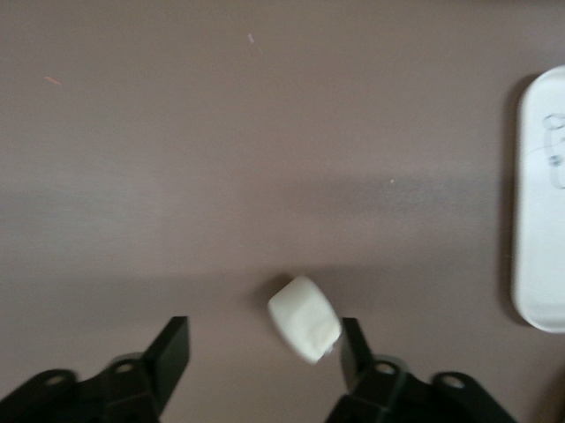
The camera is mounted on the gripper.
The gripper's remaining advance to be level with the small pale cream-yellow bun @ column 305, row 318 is 0.09 metres.
